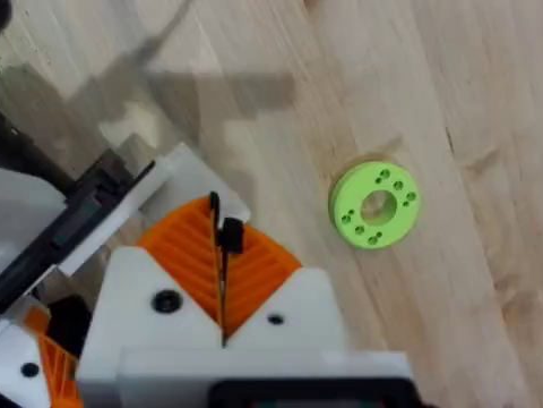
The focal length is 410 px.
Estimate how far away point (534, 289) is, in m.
0.478
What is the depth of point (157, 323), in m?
0.130
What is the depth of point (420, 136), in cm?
41.5
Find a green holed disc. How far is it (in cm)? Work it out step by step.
Pixel: (372, 230)
Opposite edges: (343, 236), (406, 172)
Size in the image = √((406 − 343)² + (236 − 172)²) = 90 px
True size ≈ 8.6 cm
Depth = focal length × true size / size in the image = 410 × 8.6 / 90 = 39.2 cm
